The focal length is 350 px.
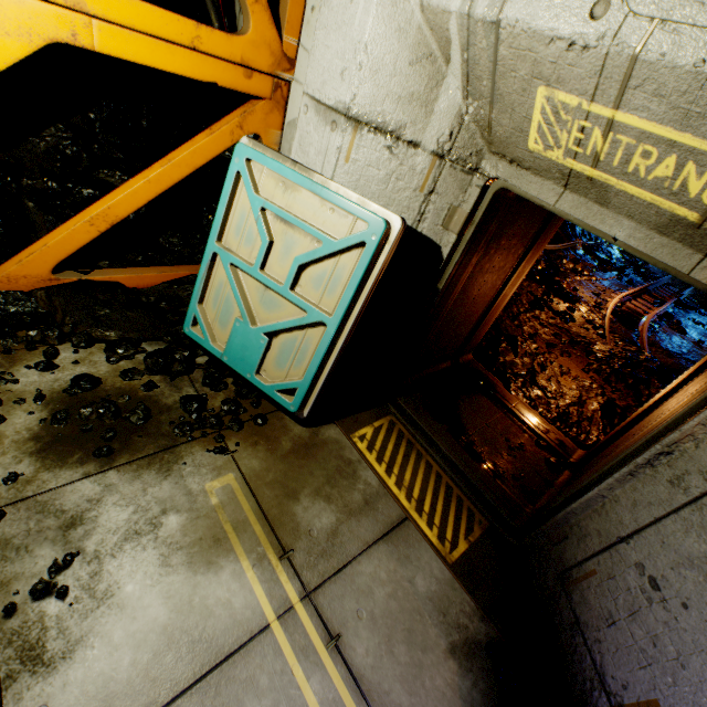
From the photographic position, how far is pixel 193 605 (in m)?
2.19

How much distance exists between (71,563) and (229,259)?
2.44 m

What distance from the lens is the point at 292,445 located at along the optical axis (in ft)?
10.8

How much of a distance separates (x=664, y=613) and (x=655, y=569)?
219 millimetres

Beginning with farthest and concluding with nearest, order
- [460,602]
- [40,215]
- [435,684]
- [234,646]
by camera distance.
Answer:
1. [40,215]
2. [460,602]
3. [435,684]
4. [234,646]

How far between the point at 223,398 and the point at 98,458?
3.53ft

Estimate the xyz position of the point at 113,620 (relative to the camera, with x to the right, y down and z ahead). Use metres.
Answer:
(-1.38, 1.53, 2.03)

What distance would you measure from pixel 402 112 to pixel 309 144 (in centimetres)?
87

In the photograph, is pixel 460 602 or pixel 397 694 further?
pixel 460 602

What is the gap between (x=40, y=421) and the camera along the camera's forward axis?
273cm

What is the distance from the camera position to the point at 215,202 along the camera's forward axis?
15.3 feet

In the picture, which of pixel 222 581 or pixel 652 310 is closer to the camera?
pixel 222 581

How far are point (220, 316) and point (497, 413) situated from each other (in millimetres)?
3480

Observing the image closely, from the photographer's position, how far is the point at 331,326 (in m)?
2.92

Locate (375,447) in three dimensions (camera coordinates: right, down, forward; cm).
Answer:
(21, 94, 352)

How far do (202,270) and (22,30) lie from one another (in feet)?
6.24

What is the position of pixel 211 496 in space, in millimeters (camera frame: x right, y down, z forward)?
(-1089, 1098, 2713)

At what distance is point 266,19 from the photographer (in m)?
3.21

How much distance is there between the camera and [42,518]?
7.48 ft

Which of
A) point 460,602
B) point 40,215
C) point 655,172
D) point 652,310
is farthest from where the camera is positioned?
point 652,310

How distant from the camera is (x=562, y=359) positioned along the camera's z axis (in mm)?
6004

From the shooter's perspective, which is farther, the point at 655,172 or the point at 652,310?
the point at 652,310

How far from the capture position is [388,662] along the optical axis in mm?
2289
